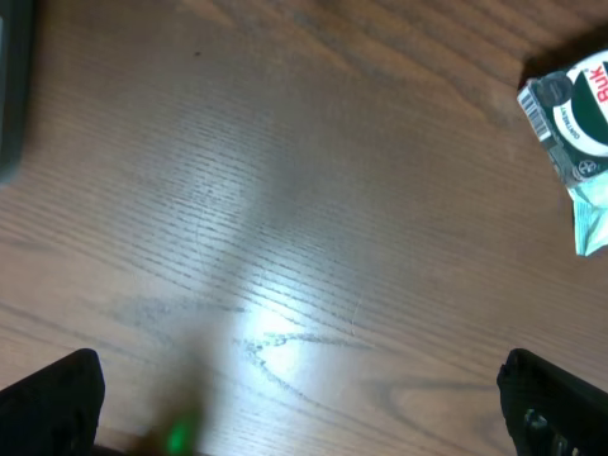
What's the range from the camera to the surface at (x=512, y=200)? 27.1 cm
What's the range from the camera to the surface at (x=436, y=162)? 26.1 cm
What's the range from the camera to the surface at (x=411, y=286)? 29.7 cm
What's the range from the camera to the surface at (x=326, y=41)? 23.4 cm
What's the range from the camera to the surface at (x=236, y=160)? 26.1 cm
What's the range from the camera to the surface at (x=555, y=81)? 22.0 cm
